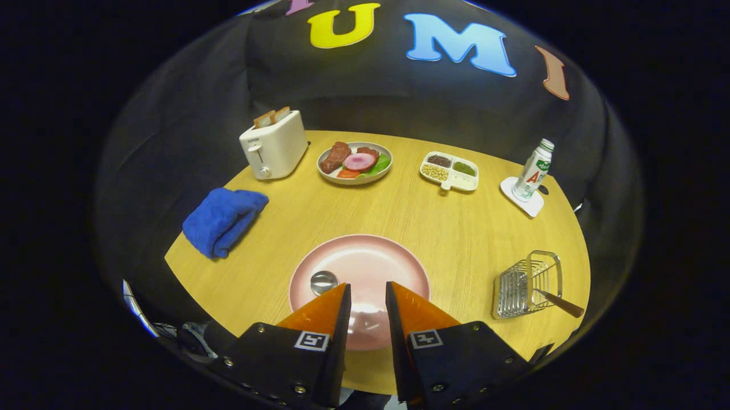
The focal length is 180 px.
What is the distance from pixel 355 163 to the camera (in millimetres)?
450

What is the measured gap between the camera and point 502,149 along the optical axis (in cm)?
48.6

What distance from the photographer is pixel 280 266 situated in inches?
10.85

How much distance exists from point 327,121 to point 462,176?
535 millimetres

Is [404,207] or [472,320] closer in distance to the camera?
[472,320]

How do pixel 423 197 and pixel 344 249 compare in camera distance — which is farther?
pixel 423 197

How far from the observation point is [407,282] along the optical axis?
0.822 ft

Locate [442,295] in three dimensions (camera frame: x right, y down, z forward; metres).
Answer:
(0.108, 0.149, 0.232)

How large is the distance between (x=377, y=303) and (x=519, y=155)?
69.4 cm

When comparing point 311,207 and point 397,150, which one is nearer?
point 311,207

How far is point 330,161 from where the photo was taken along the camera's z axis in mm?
452

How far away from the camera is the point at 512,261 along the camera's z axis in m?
0.26

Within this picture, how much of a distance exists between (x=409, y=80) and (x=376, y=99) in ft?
0.45

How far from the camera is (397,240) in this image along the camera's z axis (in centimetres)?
31.4

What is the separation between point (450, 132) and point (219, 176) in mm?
882

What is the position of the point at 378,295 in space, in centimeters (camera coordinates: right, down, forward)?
(1.3, 14.2, 23.9)

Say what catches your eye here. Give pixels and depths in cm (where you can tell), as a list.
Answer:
- shiny metal spoon [323,282]: 24.6 cm
- brown wooden-looking handle [562,303]
- silver wire cutlery holder [528,285]

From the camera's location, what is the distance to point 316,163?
1.682 ft
